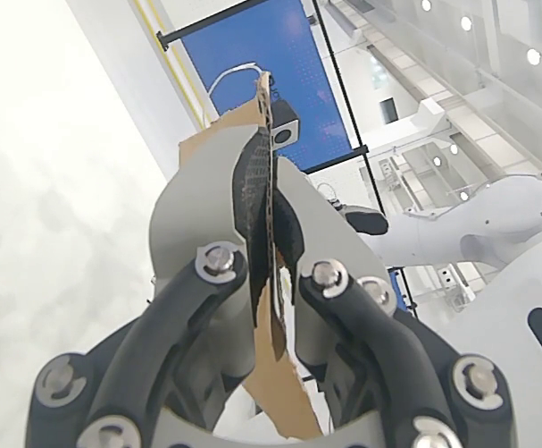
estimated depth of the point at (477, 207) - 0.60 m
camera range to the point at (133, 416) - 0.07 m
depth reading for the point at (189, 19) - 2.88 m
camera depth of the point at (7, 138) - 0.42 m
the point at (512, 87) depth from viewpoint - 5.44 m
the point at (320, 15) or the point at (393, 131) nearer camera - the point at (320, 15)
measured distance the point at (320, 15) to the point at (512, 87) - 3.80 m
